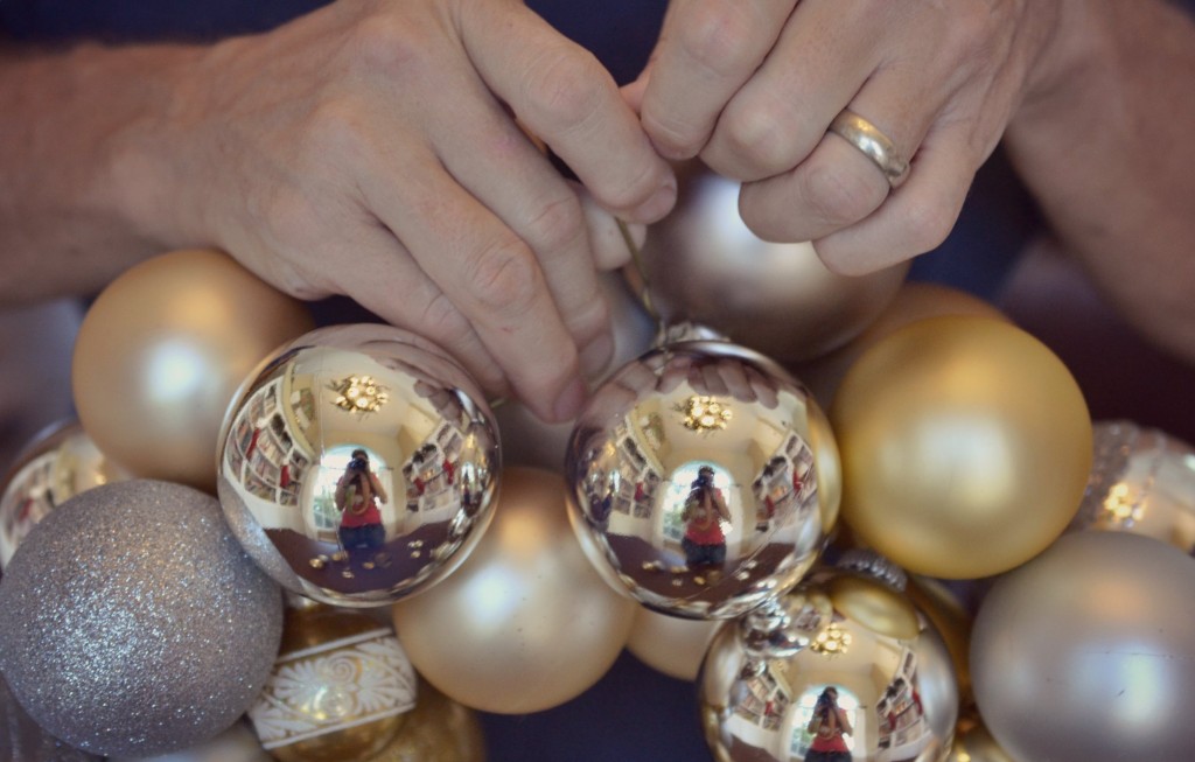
Check the length of the gold wedding ring @ <872, 145>.
[A] 0.021 m
[B] 0.010 m
[C] 0.005 m
[A]
0.03 m wide hole, the christmas ornament @ <701, 479> pass or not
[A] Yes
[B] No
[B]
Tell me how wide the shiny gold bauble @ <347, 441> is.
[A] 0.059 m
[B] 0.014 m
[C] 0.029 m
[D] 0.007 m
[A]
Give an estimate of the distance between the matte gold bauble @ <752, 278> and the christmas ornament @ <701, 479>.
[A] 0.065 m
[B] 0.043 m
[A]
Estimate the camera's range to the shiny gold bauble @ <347, 441>.
[A] 0.648 m
[B] 0.317 m
[C] 1.323 m
[B]
